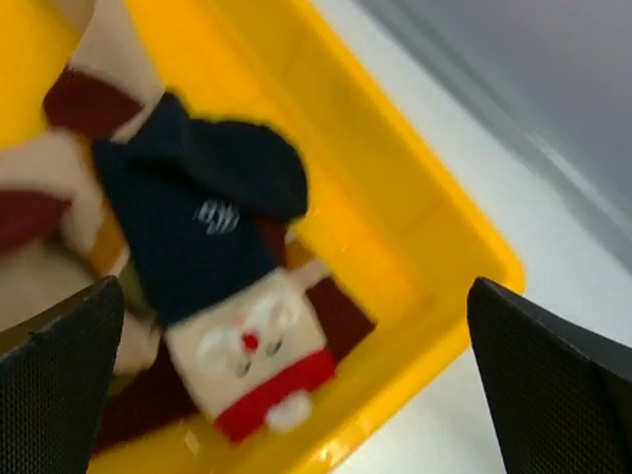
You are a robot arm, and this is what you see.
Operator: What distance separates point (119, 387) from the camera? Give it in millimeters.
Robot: 252
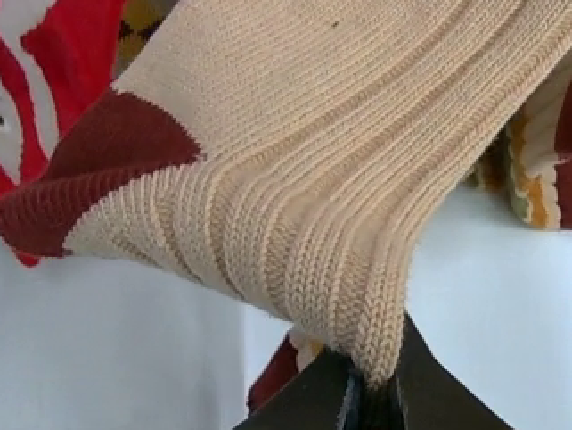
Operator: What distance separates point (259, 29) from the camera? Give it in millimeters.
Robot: 132
